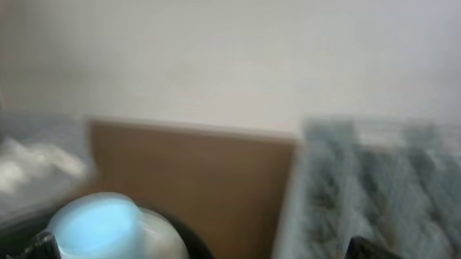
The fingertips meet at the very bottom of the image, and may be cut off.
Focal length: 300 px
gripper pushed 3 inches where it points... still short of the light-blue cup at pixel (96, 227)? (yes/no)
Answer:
Yes
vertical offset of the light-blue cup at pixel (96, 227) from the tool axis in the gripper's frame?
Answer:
Down 5.4 inches
